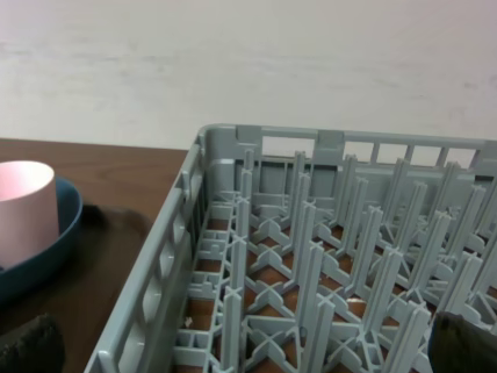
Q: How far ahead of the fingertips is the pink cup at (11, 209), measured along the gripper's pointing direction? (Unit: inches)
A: 7.7
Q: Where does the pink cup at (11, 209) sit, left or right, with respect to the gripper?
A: left
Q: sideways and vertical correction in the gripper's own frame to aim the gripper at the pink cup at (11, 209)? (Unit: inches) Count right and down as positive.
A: [-7.1, 2.1]
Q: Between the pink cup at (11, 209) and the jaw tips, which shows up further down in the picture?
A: the jaw tips
